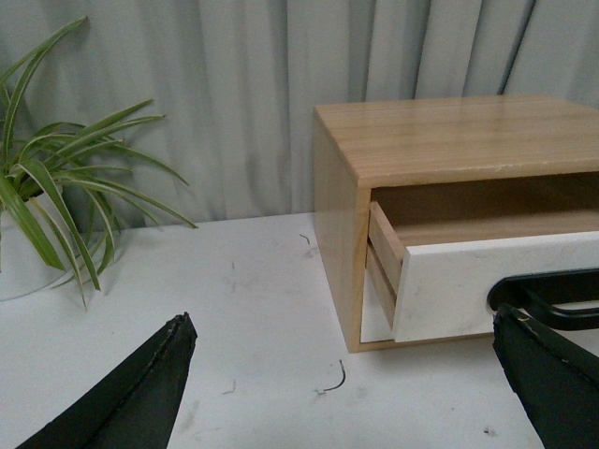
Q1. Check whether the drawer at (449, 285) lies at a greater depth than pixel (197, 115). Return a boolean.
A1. false

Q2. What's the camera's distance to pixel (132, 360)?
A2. 7.9 centimetres

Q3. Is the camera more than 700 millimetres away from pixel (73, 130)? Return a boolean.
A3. false

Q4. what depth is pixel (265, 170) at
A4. 62.9 centimetres

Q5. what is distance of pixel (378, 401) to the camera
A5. 35.7 centimetres

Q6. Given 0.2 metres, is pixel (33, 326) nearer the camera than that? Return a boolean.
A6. false

